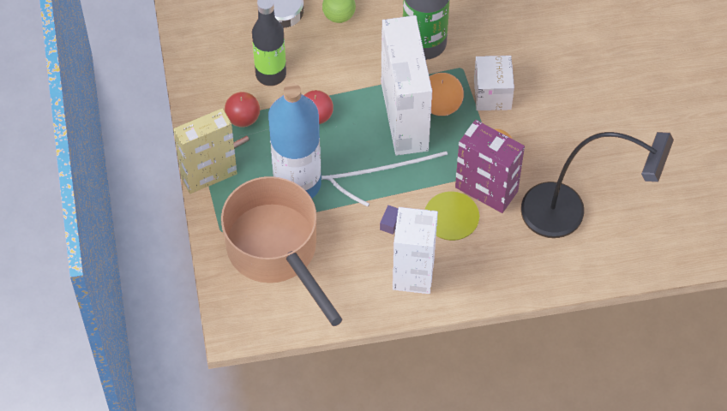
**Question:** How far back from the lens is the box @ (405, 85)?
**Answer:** I'd estimate 3.32 metres.

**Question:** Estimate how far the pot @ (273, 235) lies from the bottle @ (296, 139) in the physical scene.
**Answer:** My estimate is 0.23 metres.

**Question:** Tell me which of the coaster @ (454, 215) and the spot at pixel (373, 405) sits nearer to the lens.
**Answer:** The coaster @ (454, 215), by the look of it.

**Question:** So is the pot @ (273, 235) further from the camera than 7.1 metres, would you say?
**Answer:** no

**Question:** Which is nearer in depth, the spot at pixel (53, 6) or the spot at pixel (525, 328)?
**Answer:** I'd say the spot at pixel (53, 6).

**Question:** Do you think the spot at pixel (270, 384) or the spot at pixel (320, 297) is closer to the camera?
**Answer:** The closer one is the spot at pixel (320, 297).

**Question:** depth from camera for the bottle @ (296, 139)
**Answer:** It's roughly 3.25 metres from the lens.

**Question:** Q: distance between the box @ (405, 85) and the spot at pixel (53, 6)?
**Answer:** That's roughly 0.63 metres.

